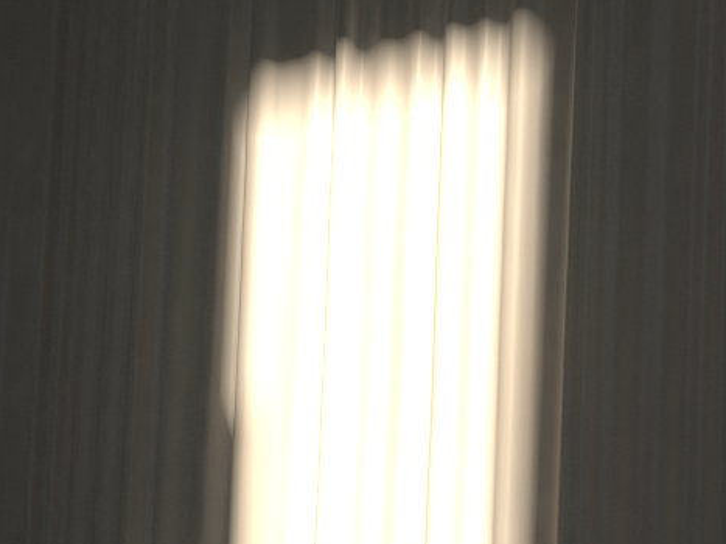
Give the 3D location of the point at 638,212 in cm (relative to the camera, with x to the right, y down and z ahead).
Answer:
(133, -27, 704)

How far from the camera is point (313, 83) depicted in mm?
8115

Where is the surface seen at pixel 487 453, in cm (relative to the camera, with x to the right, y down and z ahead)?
(65, 94, 718)

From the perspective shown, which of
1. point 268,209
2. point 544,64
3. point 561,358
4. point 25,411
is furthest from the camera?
point 25,411

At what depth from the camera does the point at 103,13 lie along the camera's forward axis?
8986mm

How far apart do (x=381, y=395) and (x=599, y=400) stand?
121 centimetres

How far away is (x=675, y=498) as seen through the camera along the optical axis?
6.62m

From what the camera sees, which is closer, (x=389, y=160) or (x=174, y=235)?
(x=389, y=160)

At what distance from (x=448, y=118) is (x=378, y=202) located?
0.57 metres

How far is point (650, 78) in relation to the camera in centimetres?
718

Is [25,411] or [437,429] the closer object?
[437,429]

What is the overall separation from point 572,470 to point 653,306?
34.4 inches

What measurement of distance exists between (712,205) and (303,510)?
264 cm

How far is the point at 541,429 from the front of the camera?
7.07m

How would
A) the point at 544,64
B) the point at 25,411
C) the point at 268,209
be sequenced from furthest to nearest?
the point at 25,411 → the point at 268,209 → the point at 544,64

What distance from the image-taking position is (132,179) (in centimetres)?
866

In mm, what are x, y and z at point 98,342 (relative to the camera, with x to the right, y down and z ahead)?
(-1653, 426, 8542)

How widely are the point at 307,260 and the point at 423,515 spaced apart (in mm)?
1619

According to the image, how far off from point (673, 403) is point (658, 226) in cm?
88

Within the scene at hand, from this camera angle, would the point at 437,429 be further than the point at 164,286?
No

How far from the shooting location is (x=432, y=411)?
288 inches

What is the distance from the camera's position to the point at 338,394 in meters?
7.60

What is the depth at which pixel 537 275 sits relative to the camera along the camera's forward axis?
23.8ft
